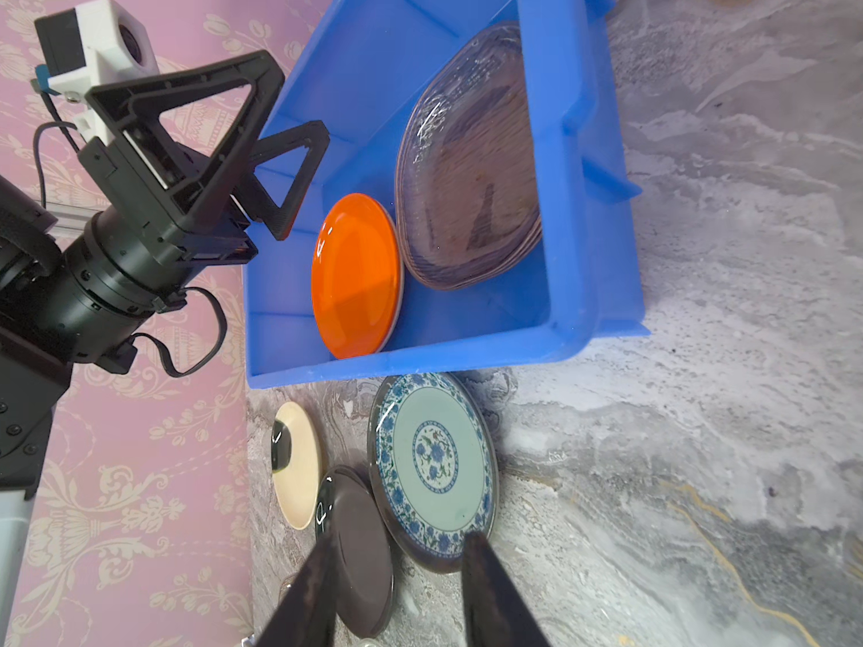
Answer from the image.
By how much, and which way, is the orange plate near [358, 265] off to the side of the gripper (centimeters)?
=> 3.9 centimeters left
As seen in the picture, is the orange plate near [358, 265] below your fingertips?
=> no
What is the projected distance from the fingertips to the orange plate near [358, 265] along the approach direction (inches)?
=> ~12.3 inches
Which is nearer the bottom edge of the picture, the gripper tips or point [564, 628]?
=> point [564, 628]
